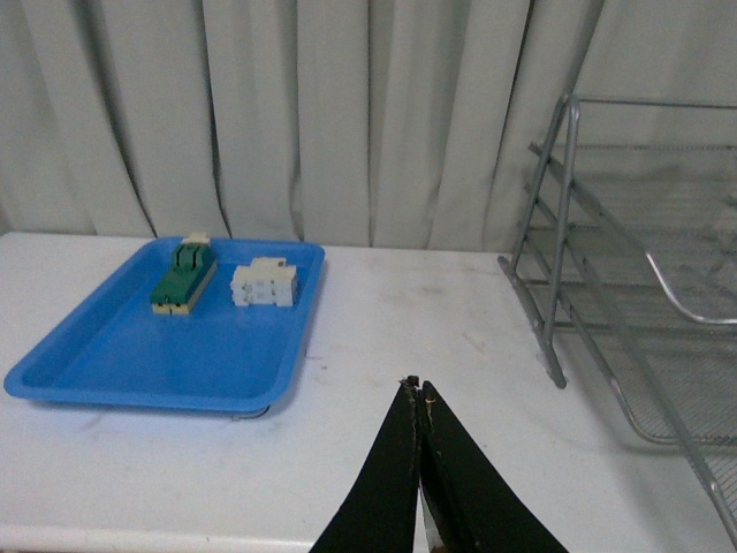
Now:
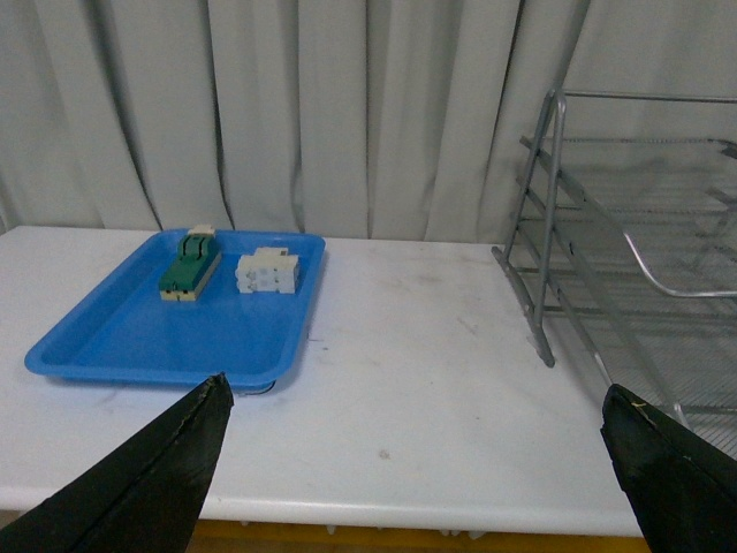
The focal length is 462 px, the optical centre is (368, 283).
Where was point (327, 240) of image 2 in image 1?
[327, 249]
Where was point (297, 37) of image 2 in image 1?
[296, 38]
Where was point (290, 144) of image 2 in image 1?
[288, 150]
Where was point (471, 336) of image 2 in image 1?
[477, 354]
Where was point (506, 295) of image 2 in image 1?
[513, 309]
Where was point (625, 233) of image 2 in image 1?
[647, 253]
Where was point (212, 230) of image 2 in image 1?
[207, 240]
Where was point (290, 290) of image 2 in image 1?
[288, 303]
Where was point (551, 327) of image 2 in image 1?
[560, 344]
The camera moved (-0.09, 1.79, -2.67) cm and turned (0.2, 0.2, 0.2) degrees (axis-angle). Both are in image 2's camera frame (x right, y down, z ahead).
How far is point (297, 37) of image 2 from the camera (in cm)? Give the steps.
In image 1: (296, 38)
Lens distortion: small
Without the rotation = (296, 38) rotated by (-0.2, -0.2, -0.2) degrees = (294, 40)
Parallax in x = 294 − 297 = -3 px, too small to triangulate
Estimated depth ≈ 58.4 cm
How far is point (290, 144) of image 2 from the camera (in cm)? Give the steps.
In image 1: (288, 150)
Lens distortion: small
Without the rotation = (288, 150) rotated by (-0.2, -0.2, -0.2) degrees = (286, 152)
Parallax in y = 152 − 144 = 8 px, too small to triangulate
Estimated depth ≈ 65.6 cm
